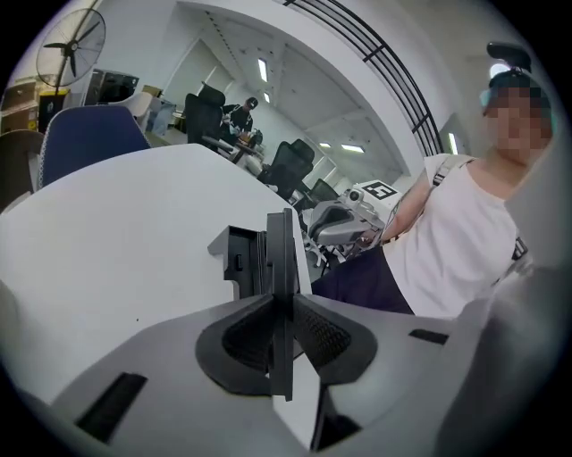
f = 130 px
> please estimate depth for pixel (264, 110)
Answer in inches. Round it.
163
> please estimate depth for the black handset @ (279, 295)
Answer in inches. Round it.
4
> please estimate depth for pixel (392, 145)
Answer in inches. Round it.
75
